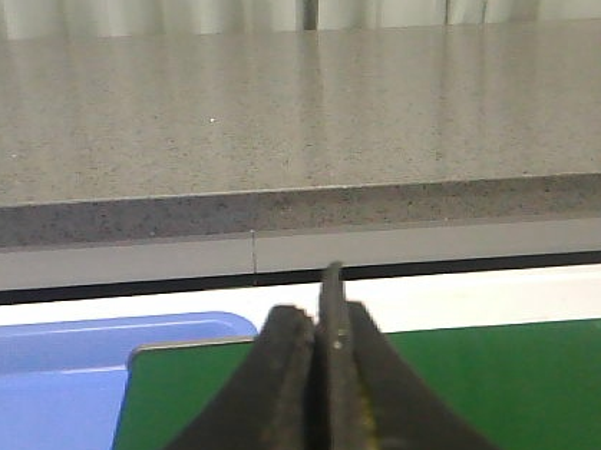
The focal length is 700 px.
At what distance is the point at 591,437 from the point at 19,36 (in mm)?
1081

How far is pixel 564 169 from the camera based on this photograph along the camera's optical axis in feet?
2.013

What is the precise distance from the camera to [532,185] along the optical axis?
614 mm

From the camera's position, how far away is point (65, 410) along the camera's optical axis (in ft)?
1.642

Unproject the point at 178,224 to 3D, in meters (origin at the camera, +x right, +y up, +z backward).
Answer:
(-0.105, 0.001, -0.610)

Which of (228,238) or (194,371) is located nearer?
(194,371)

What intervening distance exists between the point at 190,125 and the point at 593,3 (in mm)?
830

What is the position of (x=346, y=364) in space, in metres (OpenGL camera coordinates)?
(0.006, -0.019, -0.095)

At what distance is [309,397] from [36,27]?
1210 millimetres

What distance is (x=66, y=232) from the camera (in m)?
0.605

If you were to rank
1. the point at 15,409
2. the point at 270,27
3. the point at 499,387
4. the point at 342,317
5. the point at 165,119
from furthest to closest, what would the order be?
the point at 270,27
the point at 165,119
the point at 15,409
the point at 499,387
the point at 342,317

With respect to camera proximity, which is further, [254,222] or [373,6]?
[373,6]

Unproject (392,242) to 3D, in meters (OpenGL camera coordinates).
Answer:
(0.084, -0.016, -0.641)

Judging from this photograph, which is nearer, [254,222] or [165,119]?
[254,222]

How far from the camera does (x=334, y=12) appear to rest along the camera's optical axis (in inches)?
47.31

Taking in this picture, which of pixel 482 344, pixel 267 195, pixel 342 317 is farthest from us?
pixel 267 195

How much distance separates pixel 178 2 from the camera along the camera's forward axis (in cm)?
117.8

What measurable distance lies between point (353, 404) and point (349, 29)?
1163mm

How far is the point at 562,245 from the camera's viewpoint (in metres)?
0.654

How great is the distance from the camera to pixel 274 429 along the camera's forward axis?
0.258ft

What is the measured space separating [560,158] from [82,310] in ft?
1.459

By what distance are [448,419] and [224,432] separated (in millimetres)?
25

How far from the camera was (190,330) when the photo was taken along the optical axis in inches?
21.33
